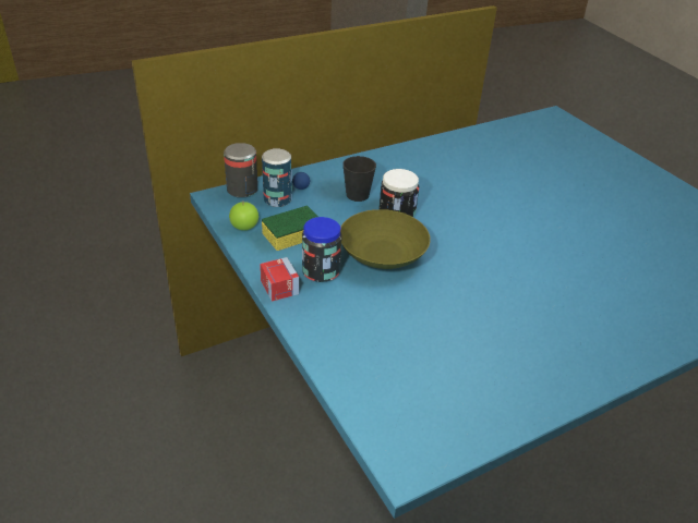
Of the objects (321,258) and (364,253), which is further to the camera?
(364,253)

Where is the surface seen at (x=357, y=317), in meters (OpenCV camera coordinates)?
(0.016, 0.108, 1.282)

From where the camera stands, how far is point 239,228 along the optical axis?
57.52 inches

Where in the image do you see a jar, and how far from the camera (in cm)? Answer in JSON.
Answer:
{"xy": [399, 192], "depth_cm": 148.5}

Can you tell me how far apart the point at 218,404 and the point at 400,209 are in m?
1.085

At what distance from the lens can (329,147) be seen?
2.176 meters

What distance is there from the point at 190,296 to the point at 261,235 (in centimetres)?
86.7

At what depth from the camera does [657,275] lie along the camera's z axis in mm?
1425

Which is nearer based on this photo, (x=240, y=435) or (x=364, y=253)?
(x=364, y=253)

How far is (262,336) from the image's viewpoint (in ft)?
8.161

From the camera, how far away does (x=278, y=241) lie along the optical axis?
1416 mm

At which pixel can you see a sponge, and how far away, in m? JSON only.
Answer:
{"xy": [287, 227], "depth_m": 1.434}

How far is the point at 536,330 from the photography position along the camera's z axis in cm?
127.6

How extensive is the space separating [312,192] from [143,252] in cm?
146.1

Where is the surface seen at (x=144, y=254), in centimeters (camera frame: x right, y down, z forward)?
(-86.5, -3.0, 283.2)

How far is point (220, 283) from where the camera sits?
7.490 ft

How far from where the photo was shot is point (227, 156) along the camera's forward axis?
1523 mm

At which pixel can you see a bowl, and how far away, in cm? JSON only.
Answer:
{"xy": [384, 239], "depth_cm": 147.5}

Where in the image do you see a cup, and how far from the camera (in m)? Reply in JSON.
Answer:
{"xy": [358, 181], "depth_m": 1.549}

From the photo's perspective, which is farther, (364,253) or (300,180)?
(300,180)

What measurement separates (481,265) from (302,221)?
395 millimetres
